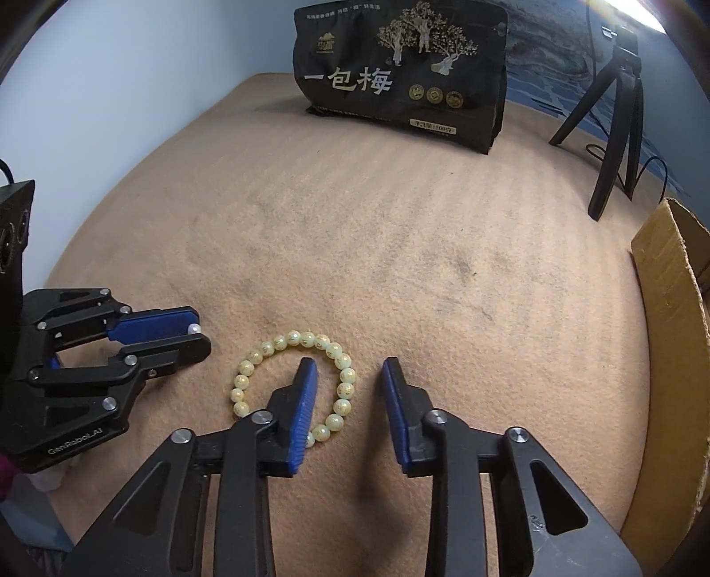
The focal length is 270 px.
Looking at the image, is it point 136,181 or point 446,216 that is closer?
point 446,216

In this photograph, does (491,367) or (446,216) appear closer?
(491,367)

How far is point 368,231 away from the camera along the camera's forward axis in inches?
6.63

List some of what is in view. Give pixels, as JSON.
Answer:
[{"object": "bead bracelet", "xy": [342, 391]}, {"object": "cardboard box", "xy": [666, 311]}]

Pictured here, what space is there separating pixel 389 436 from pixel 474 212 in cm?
15.0

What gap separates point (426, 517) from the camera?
0.085 m

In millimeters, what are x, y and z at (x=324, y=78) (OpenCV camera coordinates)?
(-27, -241, 234)

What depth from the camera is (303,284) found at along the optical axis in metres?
0.153

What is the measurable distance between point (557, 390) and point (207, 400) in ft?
0.599

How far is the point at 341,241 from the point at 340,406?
0.098m

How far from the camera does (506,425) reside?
10.0 centimetres

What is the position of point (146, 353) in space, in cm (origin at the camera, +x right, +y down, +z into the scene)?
(-10.4, 3.0, 10.9)

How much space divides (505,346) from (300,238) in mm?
138

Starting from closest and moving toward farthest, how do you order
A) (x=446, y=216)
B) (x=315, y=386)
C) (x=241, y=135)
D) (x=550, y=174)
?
1. (x=315, y=386)
2. (x=446, y=216)
3. (x=550, y=174)
4. (x=241, y=135)

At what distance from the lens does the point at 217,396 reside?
12.5cm

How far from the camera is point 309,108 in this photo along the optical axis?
0.293 m

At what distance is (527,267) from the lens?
0.142 m

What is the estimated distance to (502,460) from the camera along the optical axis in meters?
0.060
